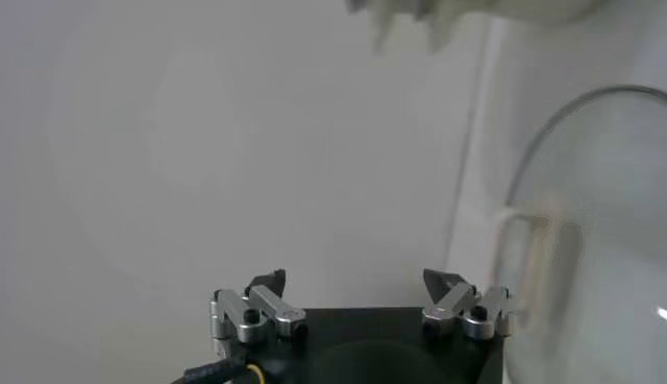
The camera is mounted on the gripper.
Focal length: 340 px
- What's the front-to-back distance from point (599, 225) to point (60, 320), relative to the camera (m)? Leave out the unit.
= 0.548
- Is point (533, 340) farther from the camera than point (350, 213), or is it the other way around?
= point (350, 213)
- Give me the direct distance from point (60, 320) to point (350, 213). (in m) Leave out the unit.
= 0.742
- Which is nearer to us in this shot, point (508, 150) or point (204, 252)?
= point (508, 150)
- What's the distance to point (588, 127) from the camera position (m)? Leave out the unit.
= 0.285
